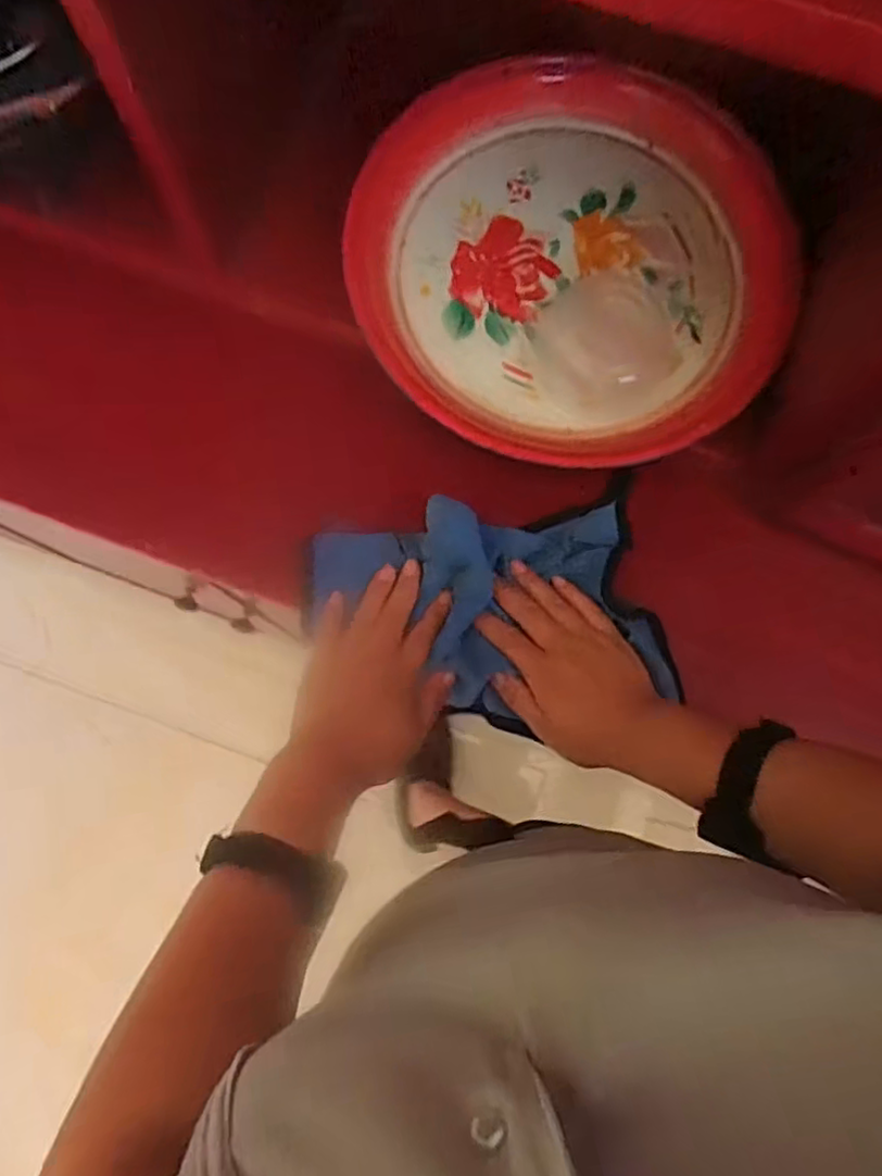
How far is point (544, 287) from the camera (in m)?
0.526
